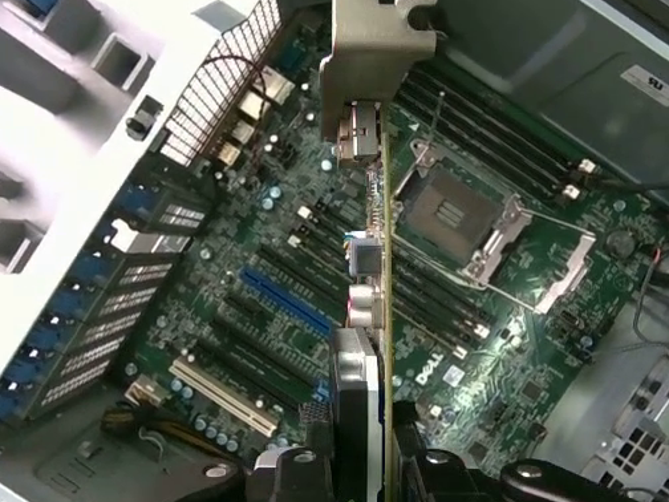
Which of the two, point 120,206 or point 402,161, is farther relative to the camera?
point 402,161

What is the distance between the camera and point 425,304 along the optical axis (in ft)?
1.235

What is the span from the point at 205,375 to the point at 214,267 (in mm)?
78

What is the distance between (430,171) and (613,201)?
136mm

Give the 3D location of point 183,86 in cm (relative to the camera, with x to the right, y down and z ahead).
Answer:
(-6.5, -7.1, 22.7)

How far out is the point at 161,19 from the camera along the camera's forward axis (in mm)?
396

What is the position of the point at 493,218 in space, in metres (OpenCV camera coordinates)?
(0.114, -0.023, 0.377)

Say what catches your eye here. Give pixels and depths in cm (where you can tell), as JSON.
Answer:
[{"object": "gpu", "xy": [373, 68]}, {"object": "CPU socket", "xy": [458, 206], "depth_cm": 37.7}, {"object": "motherboard", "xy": [543, 334], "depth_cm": 37.9}]

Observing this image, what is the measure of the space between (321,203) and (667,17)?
21.6cm

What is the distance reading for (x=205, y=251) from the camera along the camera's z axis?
37.8 cm

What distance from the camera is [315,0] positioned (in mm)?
322

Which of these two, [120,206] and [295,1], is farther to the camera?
[295,1]

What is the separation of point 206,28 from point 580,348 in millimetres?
327

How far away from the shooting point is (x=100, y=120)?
0.393m

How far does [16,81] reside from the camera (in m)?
0.330

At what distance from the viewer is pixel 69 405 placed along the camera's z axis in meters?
0.319

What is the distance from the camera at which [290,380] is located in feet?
1.238

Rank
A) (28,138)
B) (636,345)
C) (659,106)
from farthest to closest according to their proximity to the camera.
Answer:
1. (28,138)
2. (636,345)
3. (659,106)
